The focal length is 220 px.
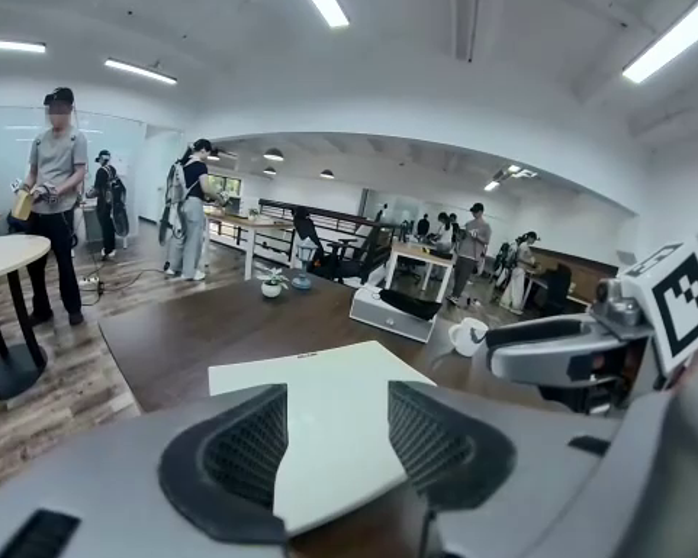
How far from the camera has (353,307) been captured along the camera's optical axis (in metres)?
0.667

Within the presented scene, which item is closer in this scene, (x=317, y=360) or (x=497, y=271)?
(x=317, y=360)

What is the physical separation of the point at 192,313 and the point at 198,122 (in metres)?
5.482

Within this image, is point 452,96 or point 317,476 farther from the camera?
point 452,96

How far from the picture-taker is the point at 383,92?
2361 millimetres

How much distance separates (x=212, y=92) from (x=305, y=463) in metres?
5.765

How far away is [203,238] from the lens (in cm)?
225.1

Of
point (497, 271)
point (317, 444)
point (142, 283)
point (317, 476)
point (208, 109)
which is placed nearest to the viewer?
point (317, 476)

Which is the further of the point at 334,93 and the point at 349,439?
the point at 334,93

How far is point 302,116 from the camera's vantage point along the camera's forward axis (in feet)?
9.280

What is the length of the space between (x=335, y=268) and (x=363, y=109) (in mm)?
2244

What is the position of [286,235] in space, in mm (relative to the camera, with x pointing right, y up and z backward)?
(-1087, 763, -3667)

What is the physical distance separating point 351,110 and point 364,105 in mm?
198

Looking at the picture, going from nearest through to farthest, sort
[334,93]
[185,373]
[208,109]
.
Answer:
1. [185,373]
2. [334,93]
3. [208,109]

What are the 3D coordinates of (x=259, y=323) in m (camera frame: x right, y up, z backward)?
(-0.234, -0.119, -0.536)

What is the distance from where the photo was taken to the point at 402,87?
7.438ft

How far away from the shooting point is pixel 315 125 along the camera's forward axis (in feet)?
9.203

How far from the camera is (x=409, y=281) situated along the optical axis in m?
3.975

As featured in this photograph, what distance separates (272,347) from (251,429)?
0.415 m

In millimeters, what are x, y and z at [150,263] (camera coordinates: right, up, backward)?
(-2811, 216, -2405)

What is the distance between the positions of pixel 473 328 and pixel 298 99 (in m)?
3.836

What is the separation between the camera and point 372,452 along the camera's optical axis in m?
0.273

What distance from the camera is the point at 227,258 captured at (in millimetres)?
3303
